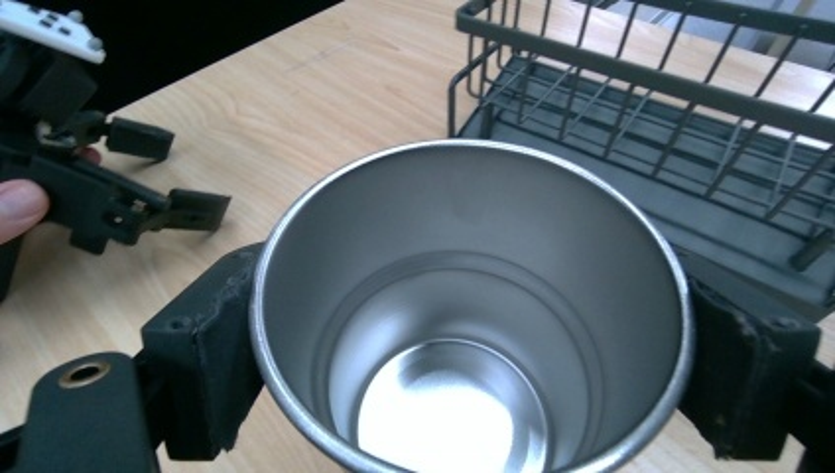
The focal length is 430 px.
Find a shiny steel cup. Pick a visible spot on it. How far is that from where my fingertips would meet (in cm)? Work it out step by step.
Where the fingertips would meet: pixel (450, 261), depth: about 11.2 cm
Shiny steel cup: pixel (473, 326), depth: about 12.9 cm
Forward = object depth - fingertip depth = 12.9 - 11.2 = 1.7 cm
Right of the fingertips: about 0.8 cm
Down from the fingertips: about 2.1 cm
Distance = sqrt(forward^2 + right^2 + down^2) = sqrt(1.7^2 + 0.8^2 + 2.1^2) = 2.8 cm
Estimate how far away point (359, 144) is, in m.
0.328
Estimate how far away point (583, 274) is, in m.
0.097
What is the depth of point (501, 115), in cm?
30.2
